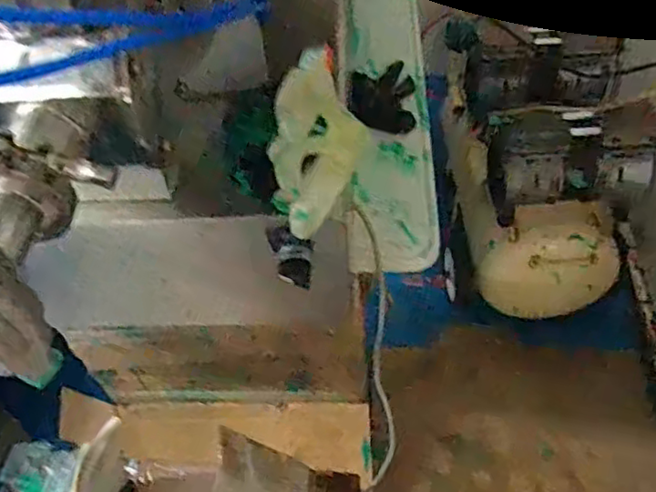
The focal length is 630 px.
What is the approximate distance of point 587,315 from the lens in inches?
50.94

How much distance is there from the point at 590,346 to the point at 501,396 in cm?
21.0

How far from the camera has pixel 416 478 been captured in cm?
117.8

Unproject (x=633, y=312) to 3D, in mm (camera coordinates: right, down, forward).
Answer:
(623, 135, 1274)

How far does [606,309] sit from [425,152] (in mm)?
784

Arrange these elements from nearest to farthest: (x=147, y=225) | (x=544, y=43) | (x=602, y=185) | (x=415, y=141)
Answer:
(x=147, y=225)
(x=415, y=141)
(x=602, y=185)
(x=544, y=43)

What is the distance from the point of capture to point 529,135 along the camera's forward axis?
3.407ft

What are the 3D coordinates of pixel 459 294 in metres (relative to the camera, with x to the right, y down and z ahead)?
(0.284, 0.105, 1.348)

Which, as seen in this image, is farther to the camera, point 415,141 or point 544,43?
point 544,43

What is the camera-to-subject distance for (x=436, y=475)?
117.6cm

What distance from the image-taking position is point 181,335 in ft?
3.000

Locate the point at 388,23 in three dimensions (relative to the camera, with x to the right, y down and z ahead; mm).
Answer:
(82, -303, 849)

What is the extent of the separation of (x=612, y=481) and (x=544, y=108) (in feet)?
2.304

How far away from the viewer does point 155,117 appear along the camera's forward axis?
1.544 feet

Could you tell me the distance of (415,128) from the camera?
70.8 centimetres

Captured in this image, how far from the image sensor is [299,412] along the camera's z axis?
42.47 inches

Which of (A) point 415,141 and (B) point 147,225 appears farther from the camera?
(A) point 415,141

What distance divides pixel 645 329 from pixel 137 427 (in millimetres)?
1000

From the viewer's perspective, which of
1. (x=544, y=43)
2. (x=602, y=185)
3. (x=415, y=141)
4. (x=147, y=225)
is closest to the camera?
(x=147, y=225)

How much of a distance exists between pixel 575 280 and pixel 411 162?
0.645 metres

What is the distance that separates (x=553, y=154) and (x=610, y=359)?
1.624 feet

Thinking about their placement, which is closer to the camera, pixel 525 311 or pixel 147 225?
pixel 147 225

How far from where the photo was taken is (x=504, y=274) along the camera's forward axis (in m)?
1.190
